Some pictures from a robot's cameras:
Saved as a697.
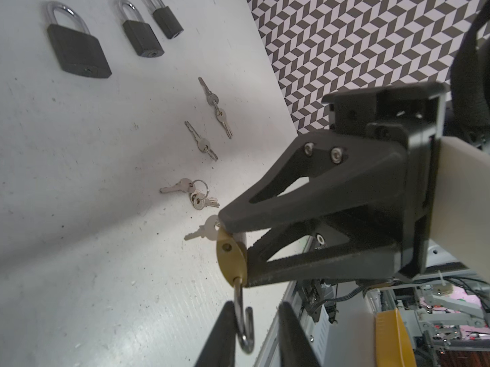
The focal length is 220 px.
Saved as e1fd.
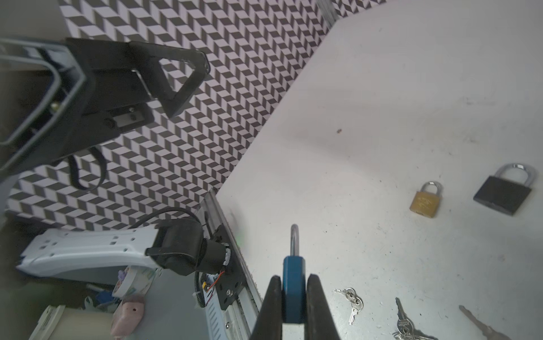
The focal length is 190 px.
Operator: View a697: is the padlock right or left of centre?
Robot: left
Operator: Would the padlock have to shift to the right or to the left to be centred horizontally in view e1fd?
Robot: left
